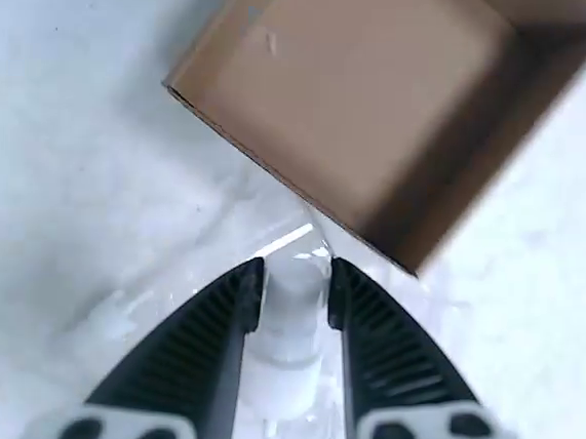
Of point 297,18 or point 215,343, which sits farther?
point 297,18

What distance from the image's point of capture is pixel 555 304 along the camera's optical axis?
0.28m

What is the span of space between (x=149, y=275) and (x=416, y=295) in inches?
6.35

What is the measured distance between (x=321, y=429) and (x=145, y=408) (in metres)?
0.23

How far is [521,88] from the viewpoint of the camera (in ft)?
0.91

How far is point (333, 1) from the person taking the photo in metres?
0.27

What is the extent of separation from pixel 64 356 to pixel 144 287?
0.203 feet

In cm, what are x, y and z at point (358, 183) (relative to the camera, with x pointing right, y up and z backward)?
(4.0, 2.2, -27.9)

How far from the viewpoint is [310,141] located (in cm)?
27.7

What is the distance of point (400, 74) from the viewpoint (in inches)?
10.88

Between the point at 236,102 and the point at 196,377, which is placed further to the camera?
the point at 236,102

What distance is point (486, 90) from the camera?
0.28m

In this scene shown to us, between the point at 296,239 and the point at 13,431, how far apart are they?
0.20 meters

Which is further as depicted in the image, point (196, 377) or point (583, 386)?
point (583, 386)

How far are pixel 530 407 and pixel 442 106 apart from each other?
198 mm

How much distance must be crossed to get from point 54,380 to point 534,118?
0.31 metres

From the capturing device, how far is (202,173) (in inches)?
10.91

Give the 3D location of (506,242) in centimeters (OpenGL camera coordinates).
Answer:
(13.2, -1.4, -28.0)

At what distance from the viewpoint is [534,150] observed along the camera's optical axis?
0.918 feet

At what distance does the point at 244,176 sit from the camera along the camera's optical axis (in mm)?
278

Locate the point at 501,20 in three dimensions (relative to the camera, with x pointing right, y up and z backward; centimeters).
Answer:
(12.5, 12.0, -27.4)
